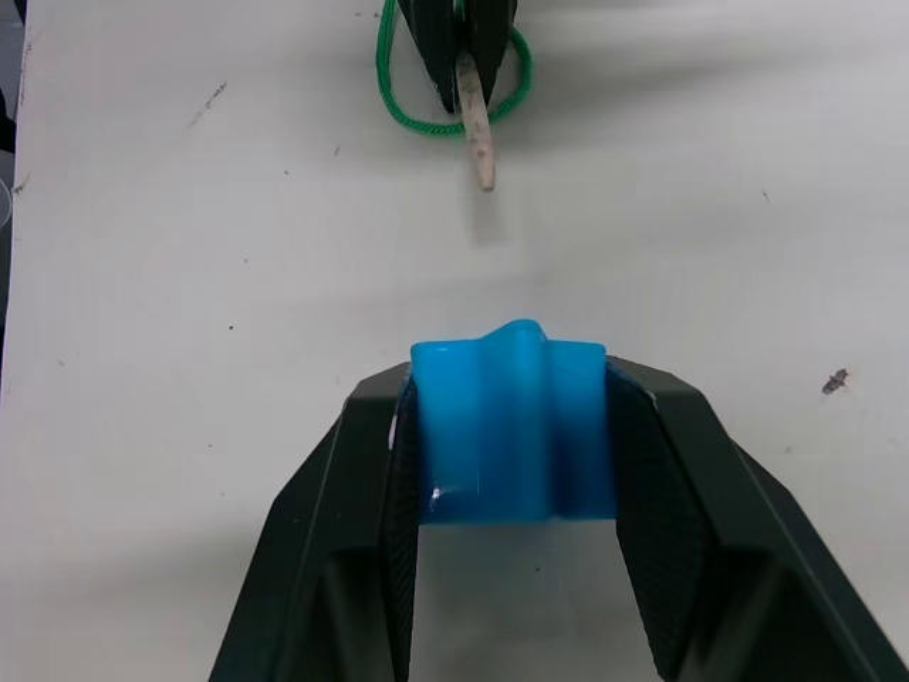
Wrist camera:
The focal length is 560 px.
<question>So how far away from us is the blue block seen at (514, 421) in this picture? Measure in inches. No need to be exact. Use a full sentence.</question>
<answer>The estimated depth of the blue block seen at (514, 421) from the camera is 3 inches.</answer>
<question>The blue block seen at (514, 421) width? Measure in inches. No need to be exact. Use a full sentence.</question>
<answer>Edge to edge, the blue block seen at (514, 421) spans 1 inch.</answer>
